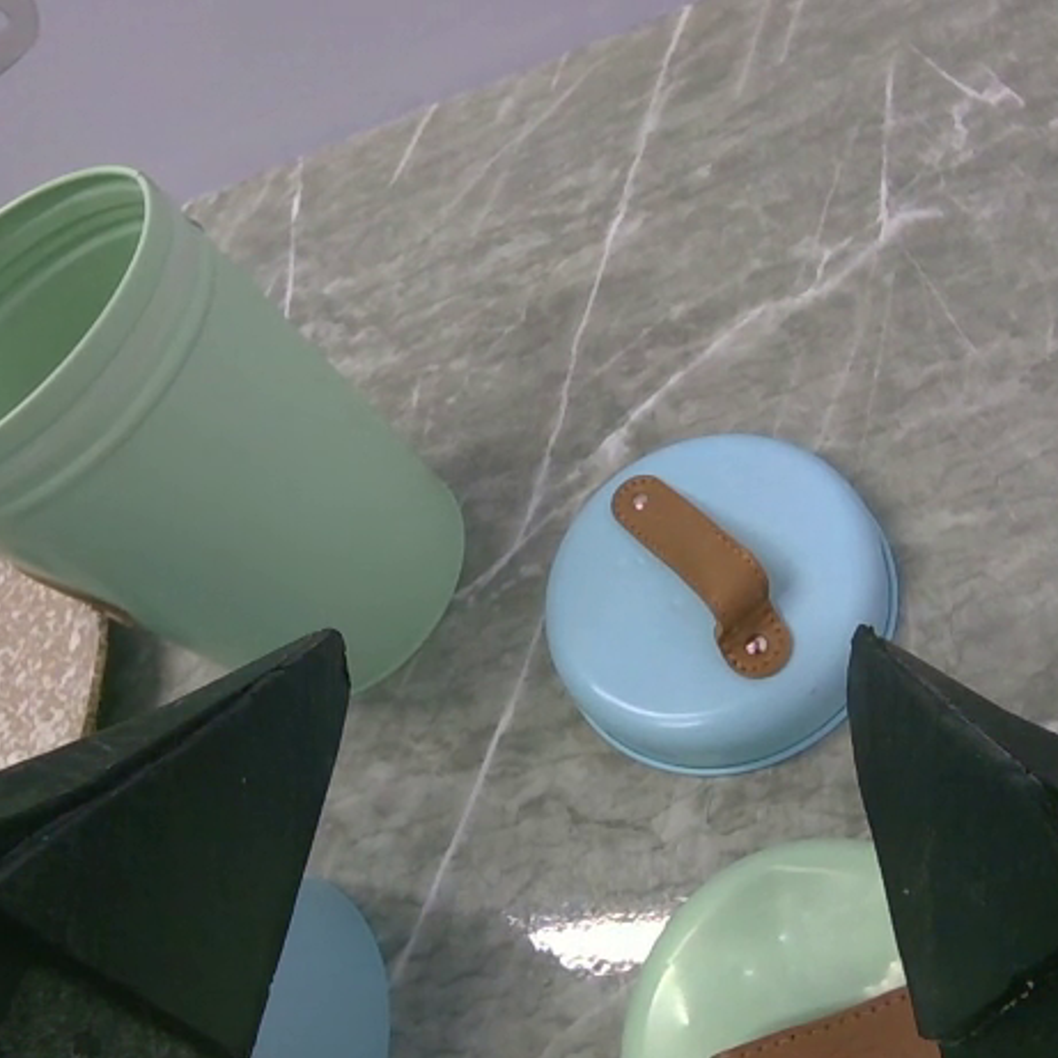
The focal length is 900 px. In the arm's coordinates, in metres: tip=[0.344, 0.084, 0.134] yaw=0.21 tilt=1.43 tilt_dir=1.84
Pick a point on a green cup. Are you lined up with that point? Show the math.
Green cup: pixel (97, 405)
Where the gripper would land if it went straight down: (785, 831)
Offset right in the picture ≈ -0.122 m
Offset up in the picture ≈ 0.076 m
Picture right, in the arm's axes = (cos(yaw), sin(yaw)) = (cos(0.21), sin(0.21)) = (0.978, 0.208)
Picture up, in the arm's axes = (-sin(yaw), cos(yaw)) = (-0.208, 0.978)
Move = offset right × picture right + offset up × picture up = -0.122 × (0.978, 0.208) + 0.076 × (-0.208, 0.978) = (-0.135, 0.049) m
Target = tip + move = (0.344, 0.084) + (-0.135, 0.049) = (0.209, 0.133) m
Length of the move = √((-0.135)² + 0.049²) = 0.144 m
Lined up (within 0.02 m)? 0.144 ≥ 0.02, so no
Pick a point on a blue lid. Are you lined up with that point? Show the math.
Blue lid: pixel (643, 668)
Where the gripper would land if it went straight down: (785, 831)
Offset right in the picture ≈ -0.032 m
Offset up in the picture ≈ 0.044 m
Picture right, in the arm's axes = (cos(yaw), sin(yaw)) = (cos(0.21), sin(0.21)) = (0.978, 0.208)
Picture up, in the arm's axes = (-sin(yaw), cos(yaw)) = (-0.208, 0.978)
Move = offset right × picture right + offset up × picture up = -0.032 × (0.978, 0.208) + 0.044 × (-0.208, 0.978) = (-0.040, 0.036) m
Target = tip + move = (0.344, 0.084) + (-0.040, 0.036) = (0.304, 0.120) m
Length of the move = √((-0.040)² + 0.036²) = 0.054 m
Lined up (within 0.02 m)? 0.054 ≥ 0.02, so no
